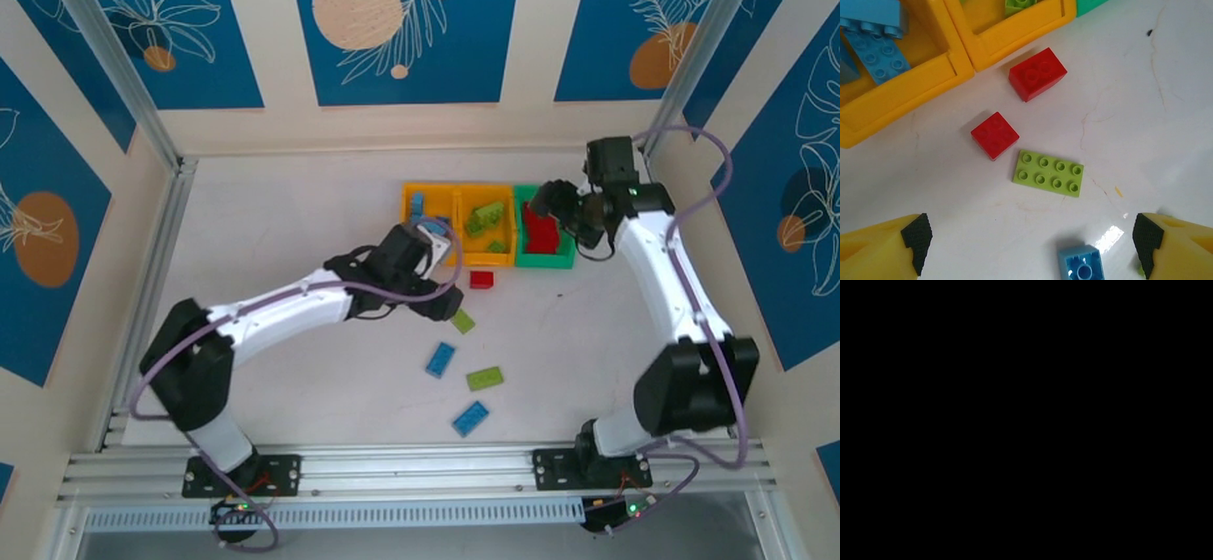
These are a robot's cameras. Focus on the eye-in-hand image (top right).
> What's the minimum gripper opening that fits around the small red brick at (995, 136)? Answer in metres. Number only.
0.032
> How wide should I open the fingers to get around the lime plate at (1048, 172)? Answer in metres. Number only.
0.032
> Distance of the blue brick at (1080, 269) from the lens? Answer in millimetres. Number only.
192
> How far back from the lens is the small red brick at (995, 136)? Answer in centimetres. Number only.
20.4
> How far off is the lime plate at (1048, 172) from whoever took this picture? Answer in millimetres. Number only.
213
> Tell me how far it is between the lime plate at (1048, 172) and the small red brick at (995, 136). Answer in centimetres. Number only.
5.9
